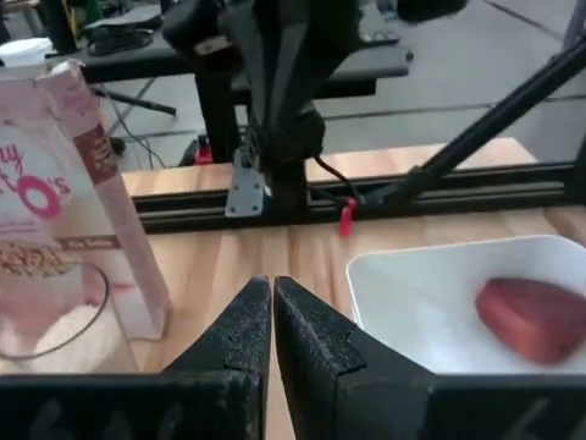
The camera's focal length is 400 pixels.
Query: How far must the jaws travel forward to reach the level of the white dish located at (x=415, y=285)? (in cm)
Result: 22.8 cm.
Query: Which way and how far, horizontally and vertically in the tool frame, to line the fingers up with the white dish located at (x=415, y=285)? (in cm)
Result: Right: 15.6 cm; down: 12.2 cm.
